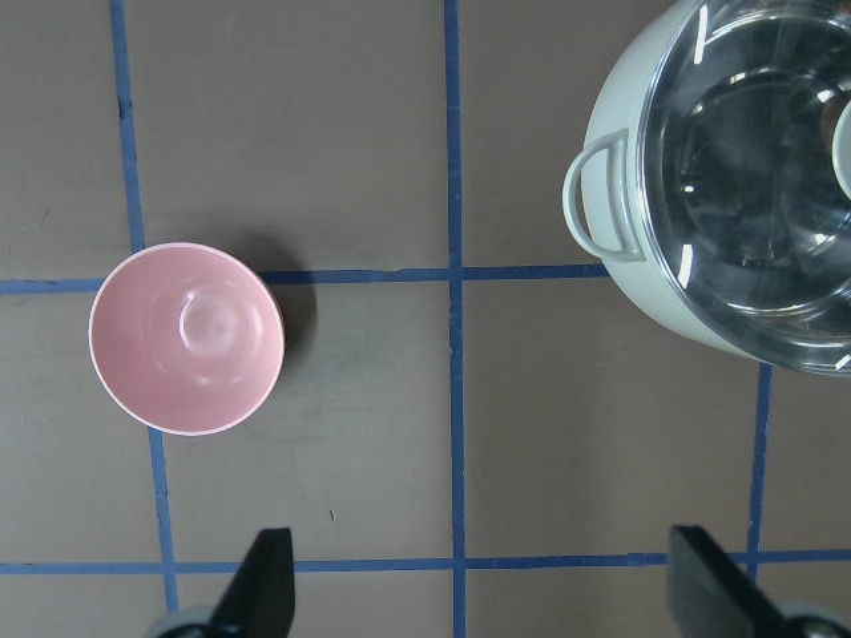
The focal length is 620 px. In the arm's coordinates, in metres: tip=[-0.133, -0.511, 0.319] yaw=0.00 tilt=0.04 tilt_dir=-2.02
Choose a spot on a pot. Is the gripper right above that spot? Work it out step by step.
Pot: at (713, 162)
Spot straight below the gripper: (452, 337)
Gap right in the picture: about 0.173 m
Gap up in the picture: about 0.125 m
Picture right, in the arm's axes = (cos(yaw), sin(yaw)) = (cos(0.00), sin(0.00)) = (1.000, 0.000)
Picture up, in the arm's axes = (-sin(yaw), cos(yaw)) = (0.000, 1.000)
Move = gap right * picture right + gap up * picture up = 0.173 * (1.000, 0.000) + 0.125 * (0.000, 1.000) = (0.173, 0.125) m
Goal = tip + move = (-0.133, -0.511) + (0.173, 0.125) = (0.040, -0.386) m
Distance to move = sqrt(0.173^2 + 0.125^2) = 0.213 m
Lined up (within 0.02 m)? 0.213 >= 0.02, so no
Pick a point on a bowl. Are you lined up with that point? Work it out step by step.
Bowl: at (184, 324)
Spot straight below the gripper: (452, 337)
Gap right in the picture: about -0.204 m
Gap up in the picture: about 0.012 m
Picture right, in the arm's axes = (cos(yaw), sin(yaw)) = (cos(0.00), sin(0.00)) = (1.000, 0.000)
Picture up, in the arm's axes = (-sin(yaw), cos(yaw)) = (0.000, 1.000)
Move = gap right * picture right + gap up * picture up = -0.204 * (1.000, 0.000) + 0.012 * (0.000, 1.000) = (-0.204, 0.012) m
Goal = tip + move = (-0.133, -0.511) + (-0.204, 0.012) = (-0.337, -0.499) m
Distance to move = sqrt((-0.204)^2 + 0.012^2) = 0.204 m
Lined up (within 0.02 m)? 0.204 >= 0.02, so no
